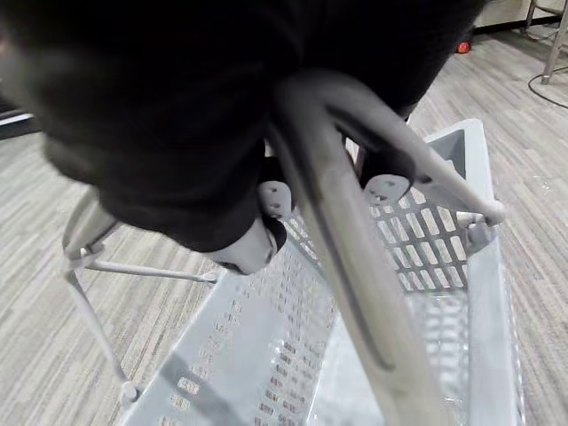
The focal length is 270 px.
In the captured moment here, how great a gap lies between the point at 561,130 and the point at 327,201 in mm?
1485

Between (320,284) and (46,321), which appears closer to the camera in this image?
(320,284)

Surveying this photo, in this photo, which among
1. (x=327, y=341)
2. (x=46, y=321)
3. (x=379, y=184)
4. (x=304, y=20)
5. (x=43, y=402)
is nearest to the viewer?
(x=304, y=20)

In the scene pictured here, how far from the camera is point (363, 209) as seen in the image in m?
0.061

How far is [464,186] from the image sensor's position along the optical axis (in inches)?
4.01

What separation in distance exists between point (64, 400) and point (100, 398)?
0.323 feet

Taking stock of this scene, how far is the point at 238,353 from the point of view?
0.275 meters

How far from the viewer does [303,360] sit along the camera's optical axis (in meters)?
0.349

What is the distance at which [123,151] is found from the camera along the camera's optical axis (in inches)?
2.14

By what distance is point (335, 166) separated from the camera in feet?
0.201

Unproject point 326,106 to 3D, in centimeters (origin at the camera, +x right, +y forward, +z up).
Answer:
(1.2, 6.5, 2.8)

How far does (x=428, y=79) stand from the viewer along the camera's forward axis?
2.86 inches

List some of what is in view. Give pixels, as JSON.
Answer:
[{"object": "basket", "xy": [457, 267]}]

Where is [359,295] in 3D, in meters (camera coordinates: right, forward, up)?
(0.019, 0.061, -0.017)

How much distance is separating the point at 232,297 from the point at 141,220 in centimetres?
22.4

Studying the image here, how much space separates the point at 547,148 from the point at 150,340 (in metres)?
1.455

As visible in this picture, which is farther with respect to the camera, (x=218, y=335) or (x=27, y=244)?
(x=27, y=244)

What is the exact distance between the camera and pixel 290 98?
62 mm
